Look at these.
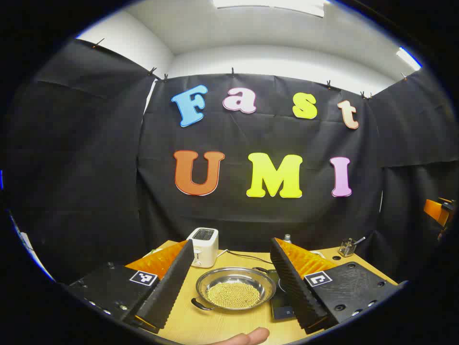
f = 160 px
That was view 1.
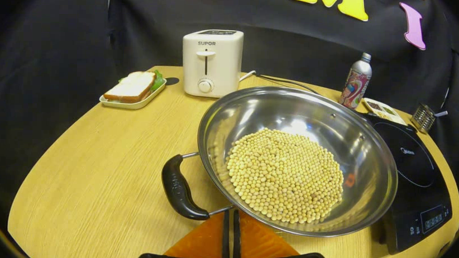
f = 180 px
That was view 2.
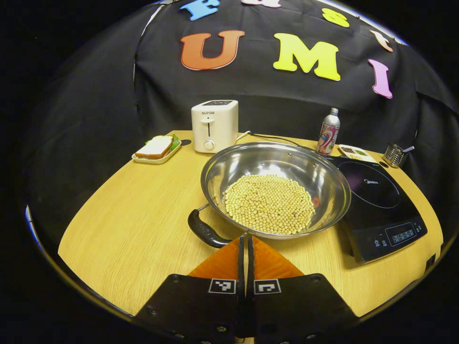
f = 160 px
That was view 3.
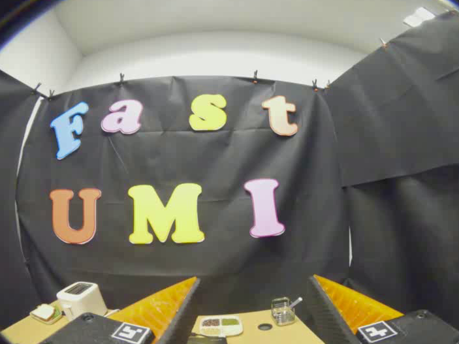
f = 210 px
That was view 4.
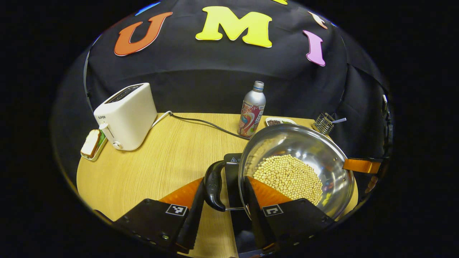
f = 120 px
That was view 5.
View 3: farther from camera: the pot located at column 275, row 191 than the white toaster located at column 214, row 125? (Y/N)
N
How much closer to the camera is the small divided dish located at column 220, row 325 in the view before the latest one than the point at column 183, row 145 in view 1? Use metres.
0.37 metres
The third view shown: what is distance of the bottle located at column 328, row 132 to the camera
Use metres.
0.40 metres
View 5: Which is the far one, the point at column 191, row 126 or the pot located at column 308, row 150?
the point at column 191, row 126
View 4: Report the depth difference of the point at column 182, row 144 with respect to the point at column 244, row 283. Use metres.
0.18 metres
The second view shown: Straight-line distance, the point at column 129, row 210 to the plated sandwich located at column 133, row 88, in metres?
0.28 metres
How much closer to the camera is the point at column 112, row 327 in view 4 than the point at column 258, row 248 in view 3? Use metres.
0.06 metres
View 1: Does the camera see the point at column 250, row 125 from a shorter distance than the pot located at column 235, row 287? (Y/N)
N
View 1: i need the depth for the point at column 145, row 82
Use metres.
0.83 metres
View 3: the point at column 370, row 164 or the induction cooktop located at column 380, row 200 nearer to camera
the induction cooktop located at column 380, row 200
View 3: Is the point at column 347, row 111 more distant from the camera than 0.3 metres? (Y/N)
Y
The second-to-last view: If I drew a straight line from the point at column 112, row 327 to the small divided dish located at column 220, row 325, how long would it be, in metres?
0.75 metres
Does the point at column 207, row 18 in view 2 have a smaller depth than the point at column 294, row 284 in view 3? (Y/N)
N
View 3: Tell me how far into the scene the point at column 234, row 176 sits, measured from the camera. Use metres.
0.33 metres
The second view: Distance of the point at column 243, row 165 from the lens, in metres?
0.22 metres
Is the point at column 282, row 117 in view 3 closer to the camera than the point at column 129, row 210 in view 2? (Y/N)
N
